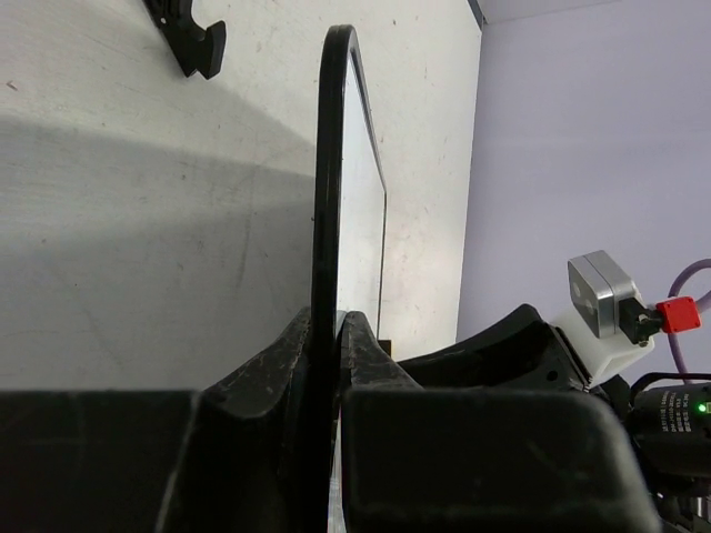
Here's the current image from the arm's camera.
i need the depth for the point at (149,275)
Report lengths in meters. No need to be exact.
It's roughly 0.25 meters from the lens.
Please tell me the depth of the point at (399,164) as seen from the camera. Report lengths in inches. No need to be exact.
The point at (399,164) sits about 21 inches away.
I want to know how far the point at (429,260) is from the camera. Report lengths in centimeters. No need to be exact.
I'd estimate 68 centimeters.
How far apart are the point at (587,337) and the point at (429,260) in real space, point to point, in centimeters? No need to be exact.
They're about 40 centimeters apart.
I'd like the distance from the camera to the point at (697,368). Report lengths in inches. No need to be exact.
The depth is 27 inches.
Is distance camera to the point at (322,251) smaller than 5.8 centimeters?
no
